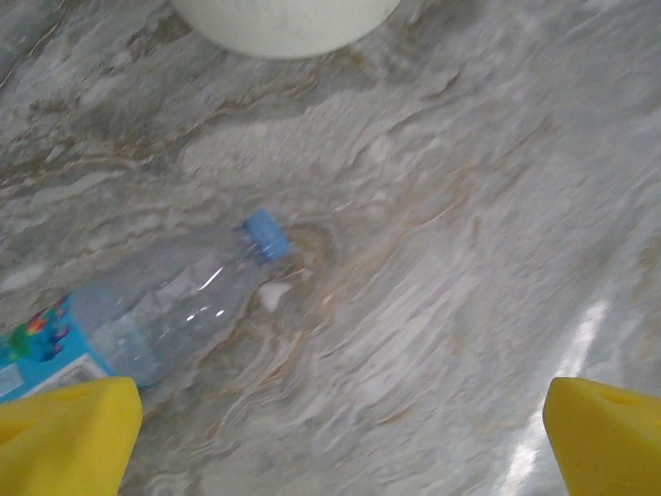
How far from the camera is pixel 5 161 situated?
0.307 metres

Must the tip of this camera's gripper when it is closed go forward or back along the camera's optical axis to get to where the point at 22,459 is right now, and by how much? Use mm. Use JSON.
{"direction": "back", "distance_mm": 32}

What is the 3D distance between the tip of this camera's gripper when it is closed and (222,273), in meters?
0.163

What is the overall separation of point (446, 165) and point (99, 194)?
0.848ft

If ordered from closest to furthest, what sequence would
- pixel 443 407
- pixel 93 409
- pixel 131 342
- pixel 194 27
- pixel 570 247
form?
1. pixel 93 409
2. pixel 131 342
3. pixel 443 407
4. pixel 570 247
5. pixel 194 27

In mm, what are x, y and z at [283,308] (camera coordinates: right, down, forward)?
(-35, 41, 275)

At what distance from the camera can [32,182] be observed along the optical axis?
30.2 cm

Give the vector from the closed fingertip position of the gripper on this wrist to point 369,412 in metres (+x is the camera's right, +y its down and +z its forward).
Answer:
(0.020, 0.070, 0.165)

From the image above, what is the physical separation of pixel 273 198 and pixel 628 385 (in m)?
0.269

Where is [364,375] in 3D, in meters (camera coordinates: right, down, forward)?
(0.019, 0.083, 0.264)

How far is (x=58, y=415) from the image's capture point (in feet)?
0.233

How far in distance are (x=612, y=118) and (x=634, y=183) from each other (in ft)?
0.178

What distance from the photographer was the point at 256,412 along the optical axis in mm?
259

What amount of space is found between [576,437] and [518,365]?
0.199 meters

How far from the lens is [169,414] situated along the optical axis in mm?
259

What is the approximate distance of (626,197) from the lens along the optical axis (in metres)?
0.292

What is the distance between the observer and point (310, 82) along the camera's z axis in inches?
12.59

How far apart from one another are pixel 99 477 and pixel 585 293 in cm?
29.2

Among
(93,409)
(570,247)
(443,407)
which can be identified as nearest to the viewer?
(93,409)

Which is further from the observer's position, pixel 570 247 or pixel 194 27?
pixel 194 27

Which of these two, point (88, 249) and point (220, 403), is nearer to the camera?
point (220, 403)

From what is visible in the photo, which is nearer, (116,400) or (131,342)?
(116,400)

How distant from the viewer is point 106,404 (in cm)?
8.2

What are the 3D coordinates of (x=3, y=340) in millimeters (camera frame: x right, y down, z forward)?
(-174, 48, 210)

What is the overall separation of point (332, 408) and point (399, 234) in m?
0.125

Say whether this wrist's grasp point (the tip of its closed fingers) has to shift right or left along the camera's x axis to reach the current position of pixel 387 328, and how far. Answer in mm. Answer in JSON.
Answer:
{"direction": "right", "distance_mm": 34}

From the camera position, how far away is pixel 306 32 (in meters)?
0.298
